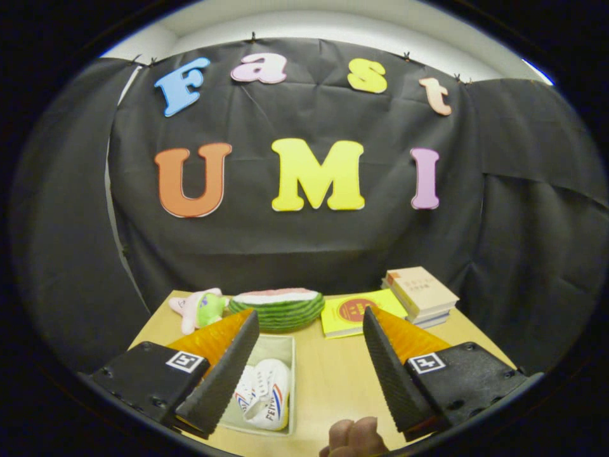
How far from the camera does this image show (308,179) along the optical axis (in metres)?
0.733

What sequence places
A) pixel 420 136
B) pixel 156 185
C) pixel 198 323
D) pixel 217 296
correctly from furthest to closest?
pixel 420 136 > pixel 156 185 > pixel 217 296 > pixel 198 323

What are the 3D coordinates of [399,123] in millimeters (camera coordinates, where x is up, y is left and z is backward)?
(539, -414, -719)

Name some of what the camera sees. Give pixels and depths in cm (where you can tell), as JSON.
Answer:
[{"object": "pale wooden table", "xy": [326, 381], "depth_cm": 36.0}, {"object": "watermelon-slice toy", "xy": [278, 308], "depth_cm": 51.6}, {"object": "open box", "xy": [276, 348]}, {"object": "yellow book", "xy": [353, 312], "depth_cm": 59.4}]

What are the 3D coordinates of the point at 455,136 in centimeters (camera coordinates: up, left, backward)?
(56.6, -78.8, -73.7)

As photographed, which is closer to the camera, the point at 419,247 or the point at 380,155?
the point at 380,155

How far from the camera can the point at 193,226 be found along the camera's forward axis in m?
0.707

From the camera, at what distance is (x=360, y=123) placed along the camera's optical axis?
2.330ft

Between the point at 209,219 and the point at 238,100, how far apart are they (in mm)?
561

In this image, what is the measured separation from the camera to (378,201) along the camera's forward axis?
785 millimetres

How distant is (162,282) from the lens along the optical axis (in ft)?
2.400

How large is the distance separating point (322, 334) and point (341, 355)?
0.111 meters

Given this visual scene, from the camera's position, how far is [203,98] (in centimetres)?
59.7

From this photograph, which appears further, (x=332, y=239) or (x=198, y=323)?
(x=332, y=239)

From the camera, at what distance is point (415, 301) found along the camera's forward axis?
533 millimetres

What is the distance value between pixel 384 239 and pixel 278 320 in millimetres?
569

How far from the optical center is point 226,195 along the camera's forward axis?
0.704 meters

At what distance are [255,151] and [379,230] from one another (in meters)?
0.602
